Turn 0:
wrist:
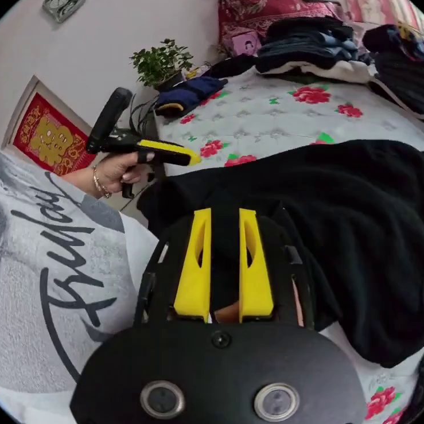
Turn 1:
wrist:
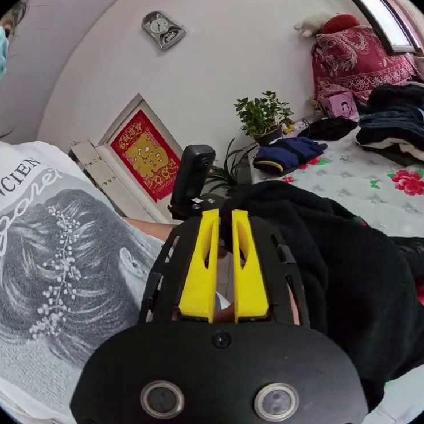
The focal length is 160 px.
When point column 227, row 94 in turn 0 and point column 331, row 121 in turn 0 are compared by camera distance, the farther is point column 227, row 94 in turn 0.
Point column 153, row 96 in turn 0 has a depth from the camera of 1212 millimeters.
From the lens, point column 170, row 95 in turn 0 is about 732 millimeters away.
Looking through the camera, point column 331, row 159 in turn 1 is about 666 millimeters away.
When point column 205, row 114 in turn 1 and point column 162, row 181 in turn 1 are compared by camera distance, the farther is point column 162, row 181 in turn 1.
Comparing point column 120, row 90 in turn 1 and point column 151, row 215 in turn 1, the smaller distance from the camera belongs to point column 120, row 90 in turn 1.
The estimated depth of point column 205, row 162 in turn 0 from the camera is 481 millimeters.
